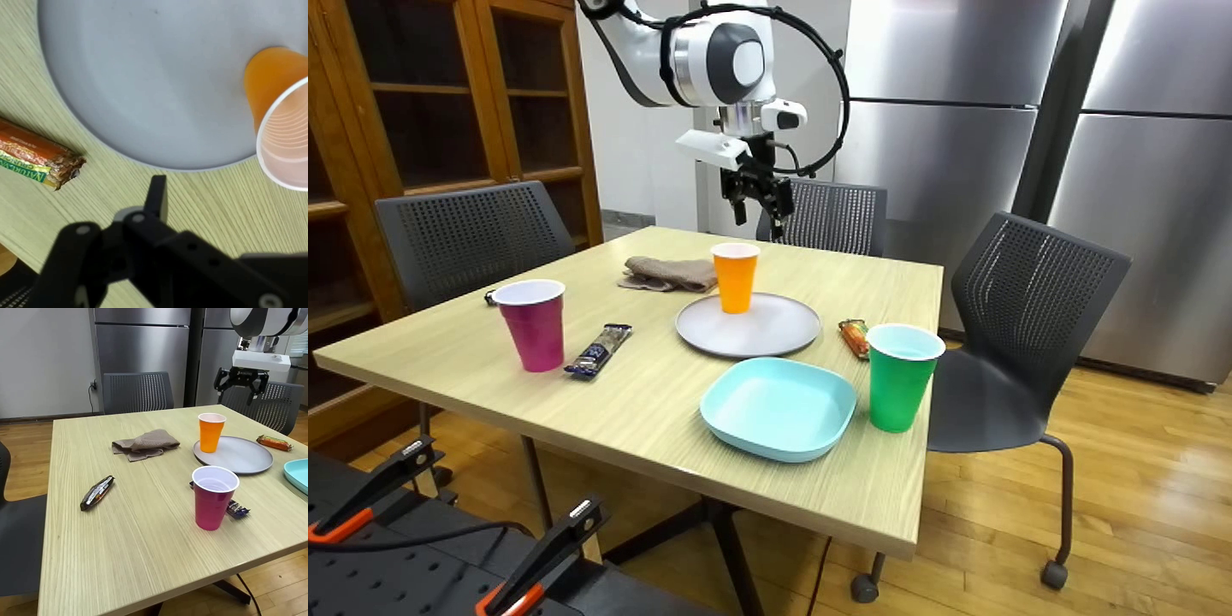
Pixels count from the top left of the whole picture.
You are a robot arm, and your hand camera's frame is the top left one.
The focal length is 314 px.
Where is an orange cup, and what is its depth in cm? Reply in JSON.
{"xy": [284, 81], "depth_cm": 20.4}
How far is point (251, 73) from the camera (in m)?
0.274
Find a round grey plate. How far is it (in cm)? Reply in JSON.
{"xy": [155, 94], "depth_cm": 30.8}
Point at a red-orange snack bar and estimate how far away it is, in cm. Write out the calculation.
Position in the image: (15, 143)
Endpoints: (5, 167), (23, 127)
Apparent size = √((23 − 5)² + (167 − 127)²) = 44 px
Physical size ≈ 4.4 cm
Depth = focal length × physical size ÷ apparent size = 314 × 4.4 ÷ 44 = 31.4 cm
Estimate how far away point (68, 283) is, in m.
0.085
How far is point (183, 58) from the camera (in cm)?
29.2
